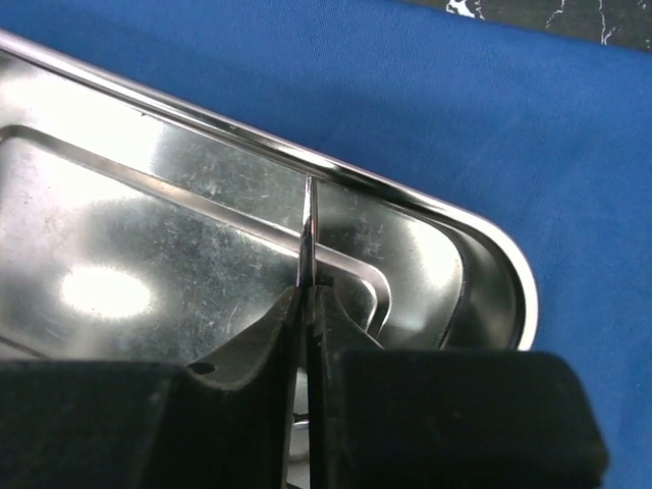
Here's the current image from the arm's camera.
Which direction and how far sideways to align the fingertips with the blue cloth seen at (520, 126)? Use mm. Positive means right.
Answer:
75
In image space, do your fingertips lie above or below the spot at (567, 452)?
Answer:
above
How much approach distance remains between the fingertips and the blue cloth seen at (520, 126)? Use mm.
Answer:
35
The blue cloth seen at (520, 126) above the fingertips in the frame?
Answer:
yes
